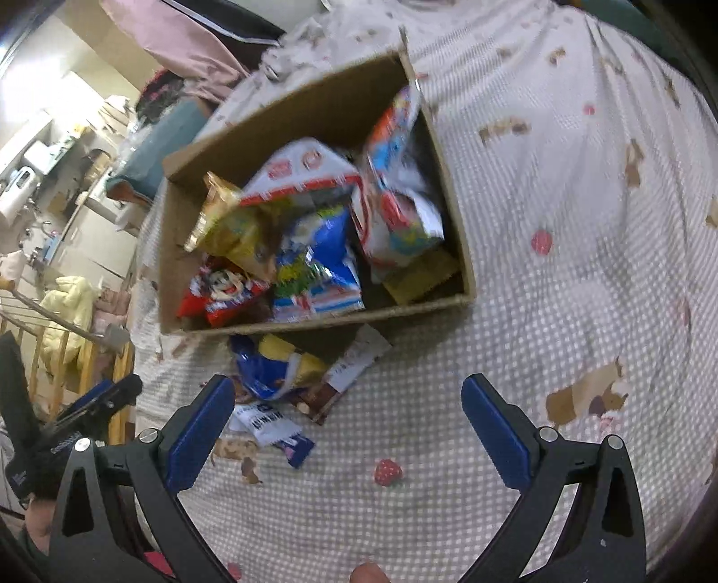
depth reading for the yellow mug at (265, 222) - not in frame
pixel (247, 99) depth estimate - 63 centimeters
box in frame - true
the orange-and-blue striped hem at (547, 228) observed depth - not in the image
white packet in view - true
